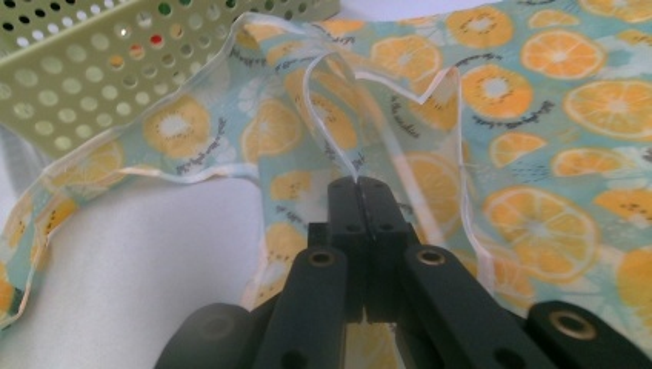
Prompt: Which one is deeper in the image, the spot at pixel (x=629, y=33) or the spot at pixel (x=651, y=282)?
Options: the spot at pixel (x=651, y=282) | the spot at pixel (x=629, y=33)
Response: the spot at pixel (x=629, y=33)

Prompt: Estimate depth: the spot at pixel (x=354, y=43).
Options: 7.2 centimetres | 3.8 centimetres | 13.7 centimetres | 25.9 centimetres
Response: 25.9 centimetres

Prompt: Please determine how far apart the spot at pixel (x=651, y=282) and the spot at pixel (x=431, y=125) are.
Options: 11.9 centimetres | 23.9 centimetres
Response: 11.9 centimetres

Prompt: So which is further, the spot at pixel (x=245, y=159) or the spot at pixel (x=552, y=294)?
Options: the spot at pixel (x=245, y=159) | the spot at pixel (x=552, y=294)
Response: the spot at pixel (x=245, y=159)

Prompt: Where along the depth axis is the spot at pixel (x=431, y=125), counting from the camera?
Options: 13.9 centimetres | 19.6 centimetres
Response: 19.6 centimetres

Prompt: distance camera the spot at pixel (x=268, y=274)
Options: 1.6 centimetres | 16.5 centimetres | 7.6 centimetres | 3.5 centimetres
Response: 16.5 centimetres

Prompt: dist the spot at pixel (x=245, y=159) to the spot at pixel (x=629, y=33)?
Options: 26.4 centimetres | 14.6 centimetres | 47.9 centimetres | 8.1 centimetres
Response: 26.4 centimetres

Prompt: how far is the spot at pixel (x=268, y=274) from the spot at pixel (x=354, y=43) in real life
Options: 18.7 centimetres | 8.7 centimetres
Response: 18.7 centimetres

